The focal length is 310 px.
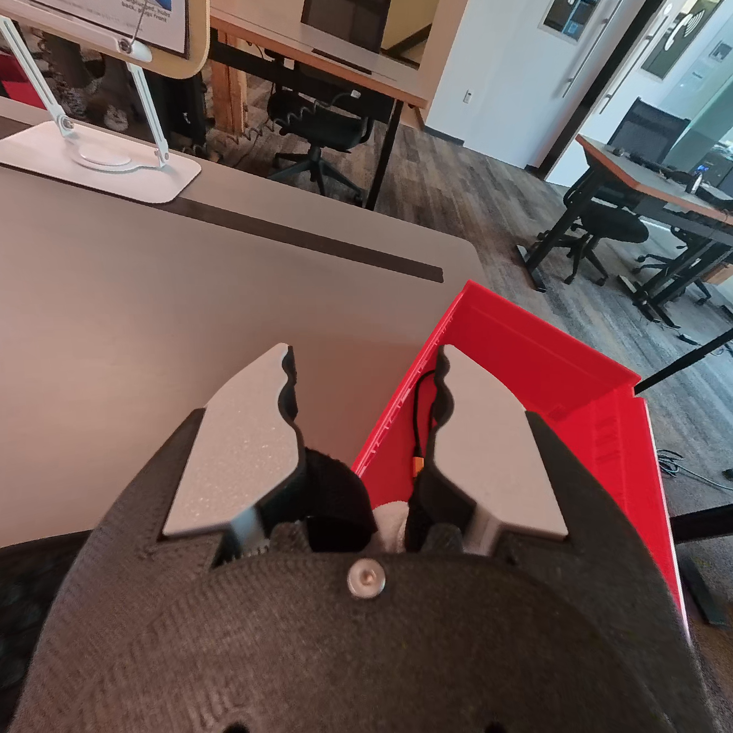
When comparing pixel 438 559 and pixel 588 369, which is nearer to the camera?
pixel 438 559

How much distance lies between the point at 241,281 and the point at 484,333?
0.314m

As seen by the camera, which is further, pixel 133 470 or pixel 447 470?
pixel 133 470

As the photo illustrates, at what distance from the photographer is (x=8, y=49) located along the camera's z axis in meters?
2.037

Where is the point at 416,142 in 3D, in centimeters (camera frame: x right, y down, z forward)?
(57.9, -260.6, 357.3)

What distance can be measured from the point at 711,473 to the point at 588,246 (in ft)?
5.438

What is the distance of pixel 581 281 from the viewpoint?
246.8 cm

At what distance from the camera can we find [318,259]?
47.1cm

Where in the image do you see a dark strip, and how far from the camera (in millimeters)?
(309, 242), 491 millimeters

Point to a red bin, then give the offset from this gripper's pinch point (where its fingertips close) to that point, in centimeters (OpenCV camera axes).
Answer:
[594, 400], offset (26.9, 4.8, 21.7)

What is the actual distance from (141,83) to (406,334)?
0.471m

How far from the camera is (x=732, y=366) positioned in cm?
226.9

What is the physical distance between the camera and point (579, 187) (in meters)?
2.208

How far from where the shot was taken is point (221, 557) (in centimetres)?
5.8

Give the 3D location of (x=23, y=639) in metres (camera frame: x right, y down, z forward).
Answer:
(-0.181, 0.144, 0.162)

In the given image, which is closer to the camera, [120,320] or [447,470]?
[447,470]

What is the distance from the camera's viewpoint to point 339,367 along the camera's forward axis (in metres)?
0.356

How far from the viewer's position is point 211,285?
0.377 m

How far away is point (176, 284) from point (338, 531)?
361mm
